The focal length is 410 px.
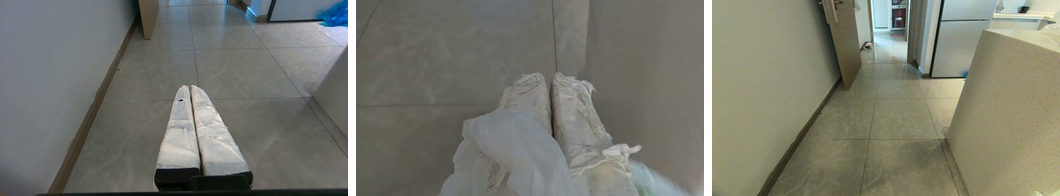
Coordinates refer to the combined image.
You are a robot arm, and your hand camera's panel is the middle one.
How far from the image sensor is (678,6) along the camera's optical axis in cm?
30.0

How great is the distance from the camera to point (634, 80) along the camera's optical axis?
17.42 inches

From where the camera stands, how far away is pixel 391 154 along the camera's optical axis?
3.084 ft

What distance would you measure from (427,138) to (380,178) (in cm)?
14.4

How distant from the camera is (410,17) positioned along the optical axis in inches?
53.63

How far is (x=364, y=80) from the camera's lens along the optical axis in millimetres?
1134

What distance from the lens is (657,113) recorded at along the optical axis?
0.361 metres

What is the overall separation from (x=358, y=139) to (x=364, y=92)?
172 mm

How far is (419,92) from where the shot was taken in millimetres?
1092

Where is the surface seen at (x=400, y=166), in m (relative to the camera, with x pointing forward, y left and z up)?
(0.915, 0.296, -0.157)

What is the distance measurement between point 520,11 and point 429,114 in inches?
20.28

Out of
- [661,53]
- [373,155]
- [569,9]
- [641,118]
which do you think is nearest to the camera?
[661,53]

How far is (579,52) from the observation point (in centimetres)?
118.6

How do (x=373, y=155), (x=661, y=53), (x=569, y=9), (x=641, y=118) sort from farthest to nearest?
1. (x=569, y=9)
2. (x=373, y=155)
3. (x=641, y=118)
4. (x=661, y=53)

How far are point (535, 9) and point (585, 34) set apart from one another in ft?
0.702

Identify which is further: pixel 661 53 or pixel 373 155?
pixel 373 155

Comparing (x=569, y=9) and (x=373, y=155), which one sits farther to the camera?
(x=569, y=9)

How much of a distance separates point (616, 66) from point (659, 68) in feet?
0.674

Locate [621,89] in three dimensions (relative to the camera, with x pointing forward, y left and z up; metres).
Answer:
(0.523, -0.114, 0.010)

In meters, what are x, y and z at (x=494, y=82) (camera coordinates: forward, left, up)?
(1.111, 0.098, 0.041)

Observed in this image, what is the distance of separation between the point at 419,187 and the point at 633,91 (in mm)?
587

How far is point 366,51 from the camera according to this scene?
1234 millimetres
